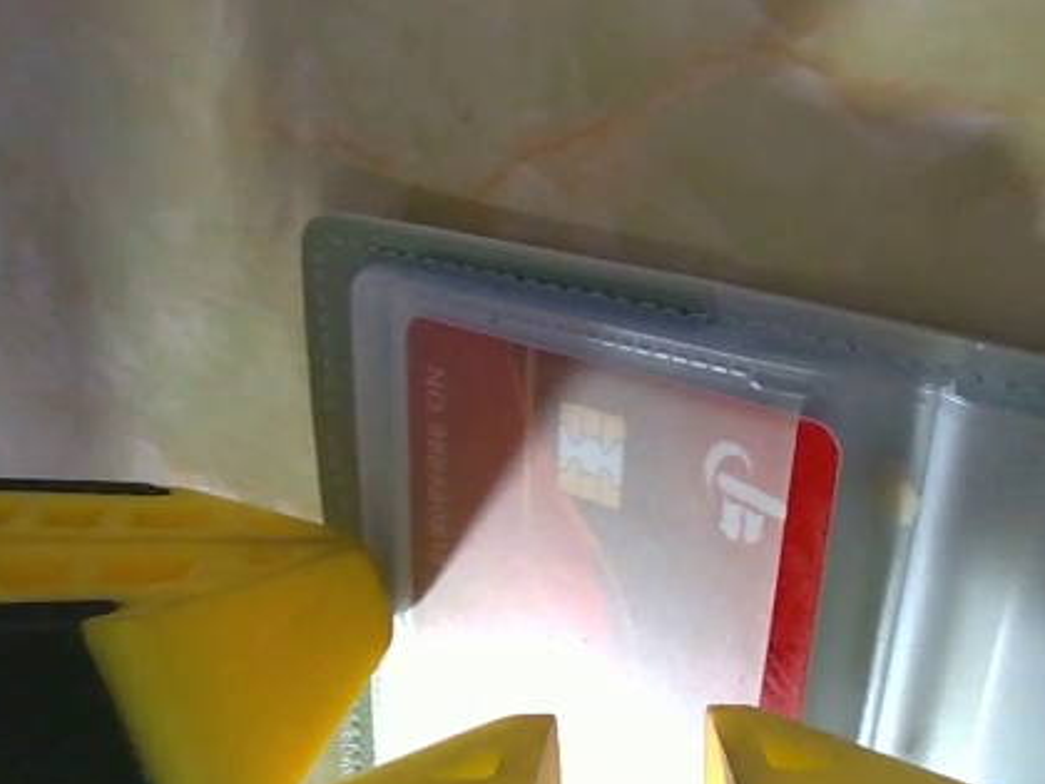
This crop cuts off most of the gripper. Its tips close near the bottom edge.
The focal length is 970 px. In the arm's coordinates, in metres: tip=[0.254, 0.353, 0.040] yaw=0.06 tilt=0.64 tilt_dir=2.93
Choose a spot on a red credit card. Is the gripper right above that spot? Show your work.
Red credit card: at (625, 513)
Spot straight below the gripper: (706, 687)
Error right in the picture: about -0.010 m
Error up in the picture: about 0.019 m
Picture right, in the arm's axes = (cos(yaw), sin(yaw)) = (cos(0.06), sin(0.06)) = (0.998, 0.060)
Picture up, in the arm's axes = (-sin(yaw), cos(yaw)) = (-0.060, 0.998)
Move = error right * picture right + error up * picture up = -0.010 * (0.998, 0.060) + 0.019 * (-0.060, 0.998) = (-0.011, 0.018) m
Target = tip + move = (0.254, 0.353) + (-0.011, 0.018) = (0.243, 0.371) m
Length of the move = sqrt((-0.011)^2 + 0.018^2) = 0.021 m
Lined up (within 0.02 m)? 0.021 >= 0.02, so no
